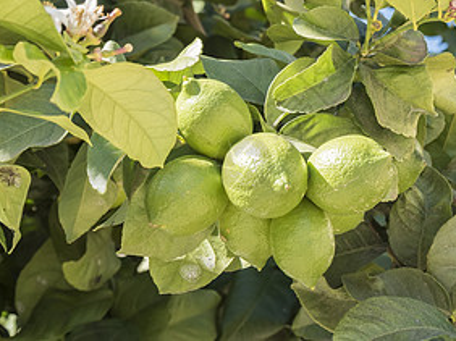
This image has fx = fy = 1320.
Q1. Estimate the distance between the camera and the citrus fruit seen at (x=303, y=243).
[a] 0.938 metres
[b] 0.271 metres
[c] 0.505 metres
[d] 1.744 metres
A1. a

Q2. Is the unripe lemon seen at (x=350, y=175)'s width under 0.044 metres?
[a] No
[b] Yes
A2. a

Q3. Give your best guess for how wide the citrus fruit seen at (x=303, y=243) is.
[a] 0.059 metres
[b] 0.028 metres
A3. a

